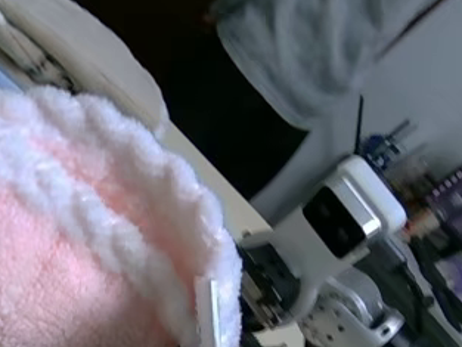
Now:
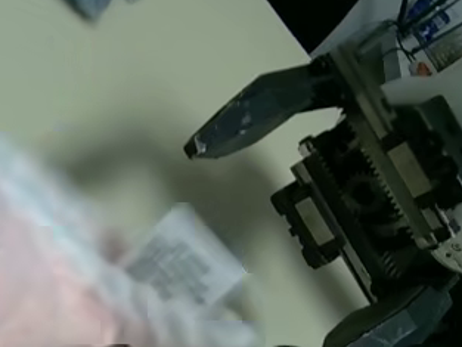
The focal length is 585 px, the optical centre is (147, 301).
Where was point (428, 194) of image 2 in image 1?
[263, 298]
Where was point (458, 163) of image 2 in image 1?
[274, 280]
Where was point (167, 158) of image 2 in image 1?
hidden
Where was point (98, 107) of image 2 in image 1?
hidden
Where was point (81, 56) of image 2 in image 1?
hidden
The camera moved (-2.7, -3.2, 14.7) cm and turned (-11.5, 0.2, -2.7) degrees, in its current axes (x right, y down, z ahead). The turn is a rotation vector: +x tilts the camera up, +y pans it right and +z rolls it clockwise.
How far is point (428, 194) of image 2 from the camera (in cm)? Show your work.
Same point in image 1: (263, 298)
Lens distortion: small
Corrected for the turn = (263, 298) rotated by (11.5, -0.2, 2.7) degrees = (266, 185)
Shift in x = 266 - 428 = -162 px
Pixels from centre = 266 - 147 = 119 px
Depth = (focal length · move right - pixels from centre · move ahead) / shift = (585 · (-2.7) - 119 · 14.7) / (-162) = (-1579.5 - 1749.3) / (-162) = -3328.8 / (-162) = 20.5 cm
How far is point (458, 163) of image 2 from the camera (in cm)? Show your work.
Same point in image 1: (274, 280)
Lens distortion: small
Corrected for the turn = (274, 280) rotated by (11.5, -0.2, 2.7) degrees = (279, 166)
Shift in x = 279 - 458 = -179 px
Pixels from centre = 279 - 147 = 132 px
Depth = (focal length · move right - pixels from centre · move ahead) / shift = (585 · (-2.7) - 132 · 14.7) / (-179) = (-1579.5 - 1940.4) / (-179) = -3519.9 / (-179) = 19.7 cm
